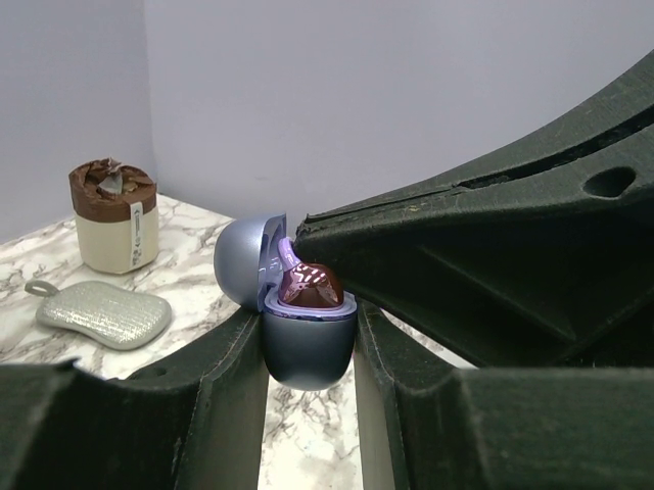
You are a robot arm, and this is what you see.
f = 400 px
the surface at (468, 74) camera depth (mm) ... 574
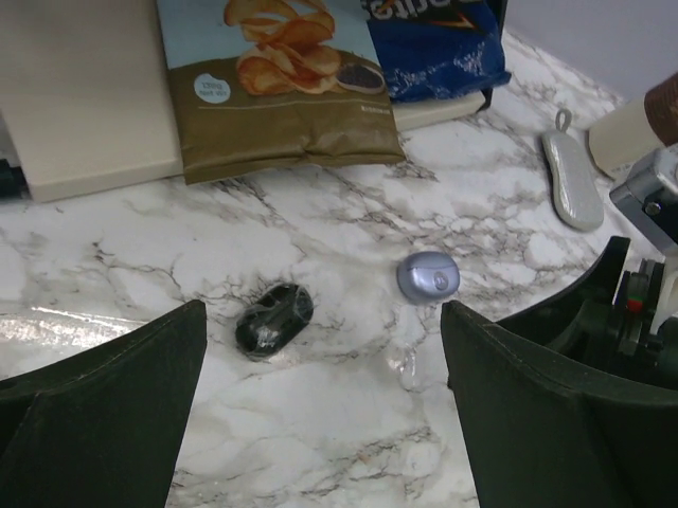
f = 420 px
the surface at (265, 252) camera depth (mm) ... 344
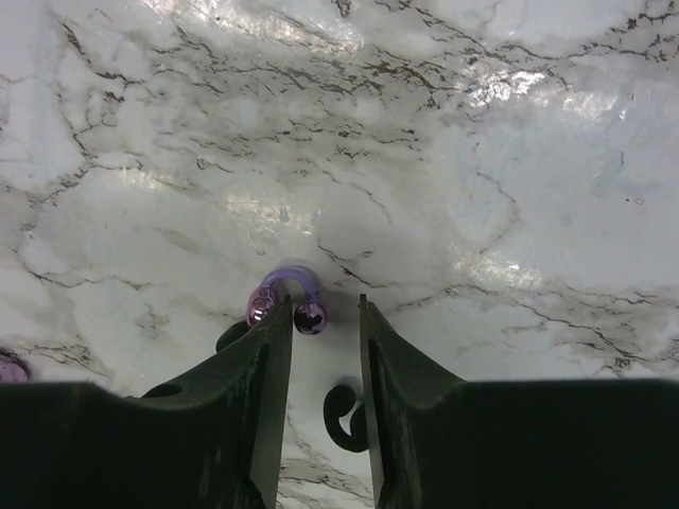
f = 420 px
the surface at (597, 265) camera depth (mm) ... 143
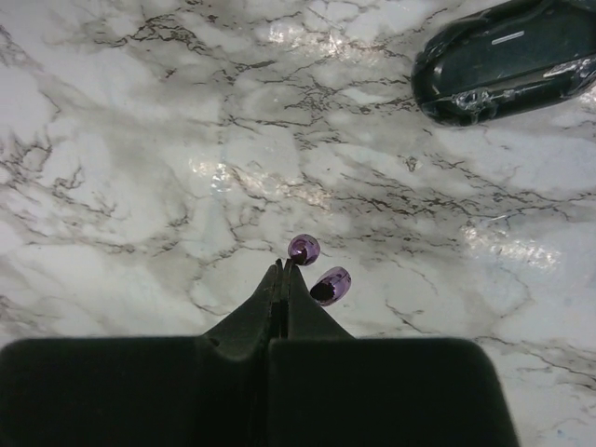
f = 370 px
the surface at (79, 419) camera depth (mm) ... 30
